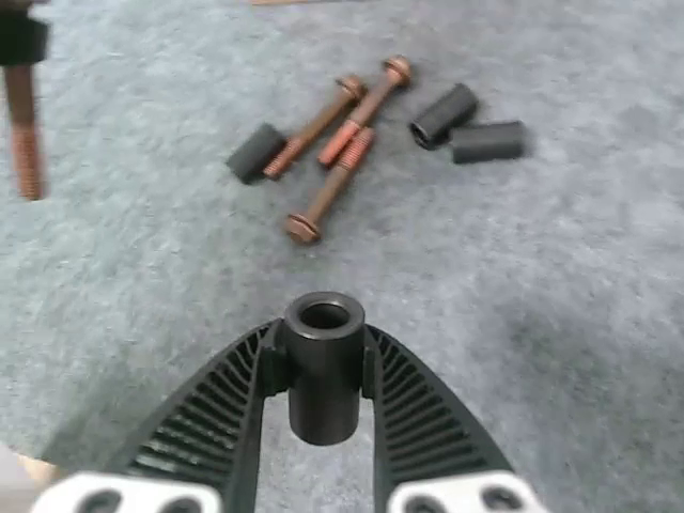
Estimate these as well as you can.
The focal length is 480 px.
> Camera distance of the black sleeve at 323,368? No need to be exact.
12cm.
> hey which is further back, the surface at 463,422 or the surface at 182,117
The surface at 182,117.
> Say the depth of the surface at 383,43. No need to be exact.
29cm.
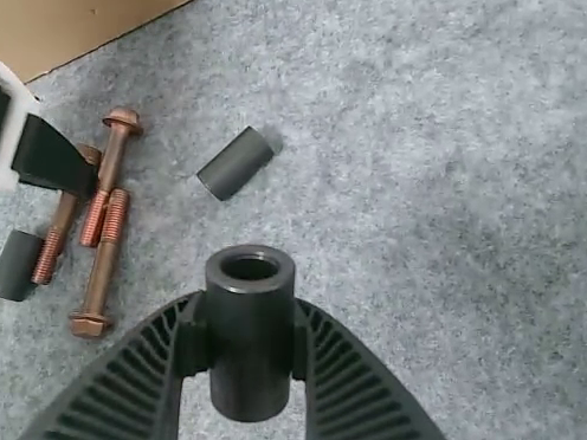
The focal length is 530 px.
> Camera distance of the sleeve at 247,370? No need to be exact.
12cm.
> hey which is further back, the surface at 509,338 or the surface at 53,44
The surface at 53,44.
> Say the depth of the surface at 266,146. No need to be exact.
24cm.
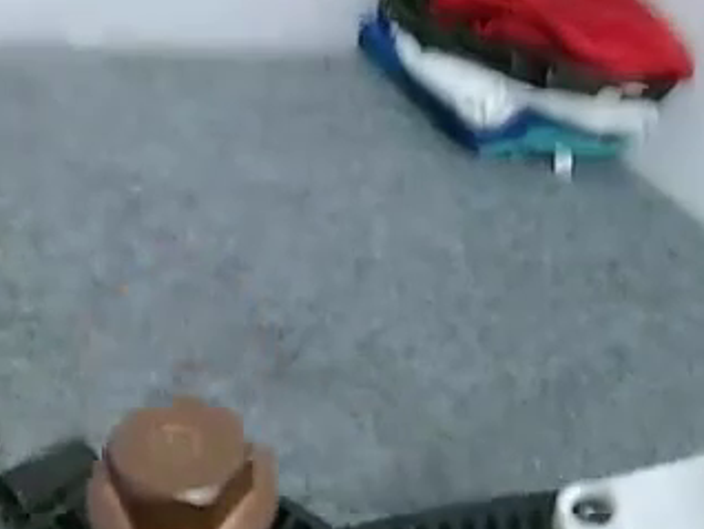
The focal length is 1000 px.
> Camera distance of the copper-coloured hex-head bolt at 180,492? No need to be exact.
10cm.
> hey which is further back, the surface at 184,412 or the surface at 481,428
The surface at 481,428.
> Say the depth of the surface at 162,89. No need to be exact.
57cm.
